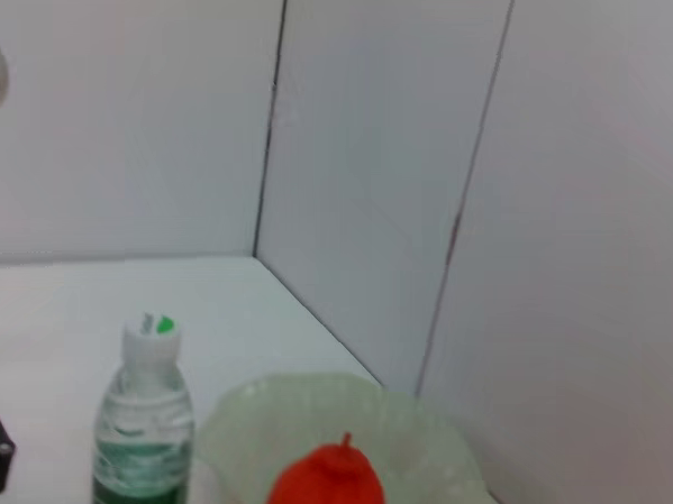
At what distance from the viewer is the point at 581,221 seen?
47.4cm

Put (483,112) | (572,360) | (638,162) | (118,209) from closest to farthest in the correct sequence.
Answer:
(638,162) < (572,360) < (483,112) < (118,209)

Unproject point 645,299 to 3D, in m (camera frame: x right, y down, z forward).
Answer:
(0.198, 0.030, 0.436)

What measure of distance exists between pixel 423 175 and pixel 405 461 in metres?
0.254

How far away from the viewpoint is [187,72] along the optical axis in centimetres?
83.1

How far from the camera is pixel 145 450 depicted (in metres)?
0.401

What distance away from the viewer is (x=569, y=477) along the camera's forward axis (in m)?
0.503

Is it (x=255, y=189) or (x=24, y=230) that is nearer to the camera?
(x=24, y=230)

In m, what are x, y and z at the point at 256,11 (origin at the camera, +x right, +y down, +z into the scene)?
(-0.097, -0.293, 0.836)

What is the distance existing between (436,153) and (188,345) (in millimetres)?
330

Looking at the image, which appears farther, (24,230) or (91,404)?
(24,230)

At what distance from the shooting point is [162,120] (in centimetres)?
84.3

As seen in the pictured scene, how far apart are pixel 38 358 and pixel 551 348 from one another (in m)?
0.469

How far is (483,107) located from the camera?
0.551 m

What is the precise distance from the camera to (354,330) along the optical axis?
75.3cm

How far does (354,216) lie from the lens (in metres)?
0.737

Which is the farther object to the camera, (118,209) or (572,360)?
(118,209)

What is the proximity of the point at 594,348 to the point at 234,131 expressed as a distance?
56.6 centimetres

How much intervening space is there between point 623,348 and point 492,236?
14.1 centimetres

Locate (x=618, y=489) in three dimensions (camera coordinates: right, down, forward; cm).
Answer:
(19.4, 16.4, 46.9)

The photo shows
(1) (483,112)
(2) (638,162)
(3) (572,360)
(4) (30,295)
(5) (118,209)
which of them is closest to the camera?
(2) (638,162)

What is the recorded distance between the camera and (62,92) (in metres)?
0.780

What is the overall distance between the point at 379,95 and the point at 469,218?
0.591 ft
